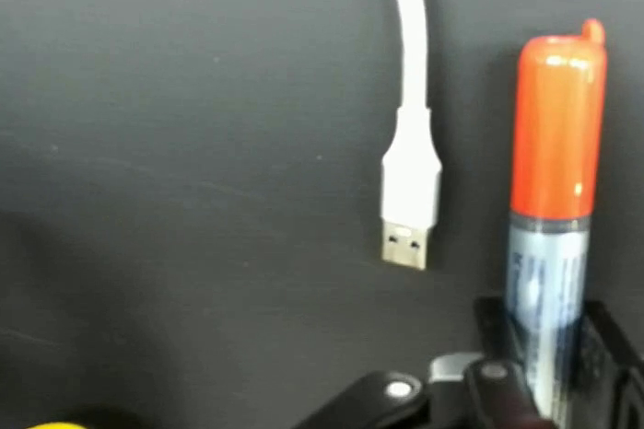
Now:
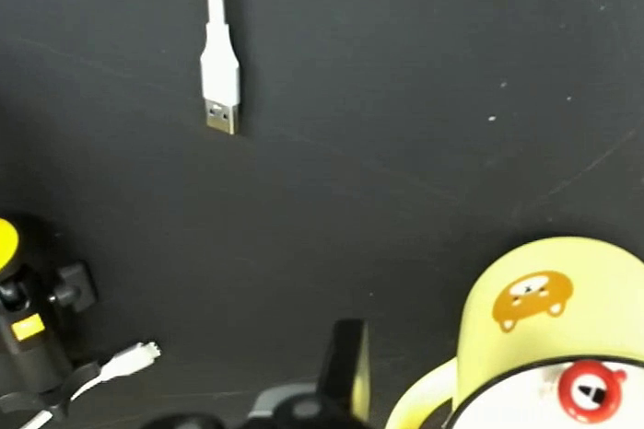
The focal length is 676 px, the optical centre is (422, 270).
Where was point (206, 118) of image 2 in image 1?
[382, 249]
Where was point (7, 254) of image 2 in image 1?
out of view
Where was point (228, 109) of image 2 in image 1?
[419, 233]
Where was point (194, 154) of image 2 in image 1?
[357, 302]
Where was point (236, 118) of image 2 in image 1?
[430, 245]
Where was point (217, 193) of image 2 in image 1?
[387, 355]
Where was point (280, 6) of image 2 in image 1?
[504, 76]
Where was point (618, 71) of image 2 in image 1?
out of view
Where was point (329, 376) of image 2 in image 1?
on the gripper
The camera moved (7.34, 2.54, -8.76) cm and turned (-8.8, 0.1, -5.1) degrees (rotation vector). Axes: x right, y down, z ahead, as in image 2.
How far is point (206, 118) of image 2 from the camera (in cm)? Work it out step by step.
Match in image 1: (382, 249)
Lens distortion: small
Without the rotation = (382, 249) rotated by (8.8, -0.1, 5.1) degrees = (387, 140)
Disparity in x = 387 - 206 = 181 px
Pixels from centre = 387 - 422 = -35 px
Depth = (focal length * move right - pixels from centre * move ahead) / disparity = (676 * 7.34 - (-35) * (-8.76)) / 181 = (4961.84 - 306.6) / 181 = 4655.24 / 181 = 25.7 cm
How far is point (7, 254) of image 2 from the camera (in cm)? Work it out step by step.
Match in image 1: out of view, so can't triangulate
Depth by eye: about 25.9 cm
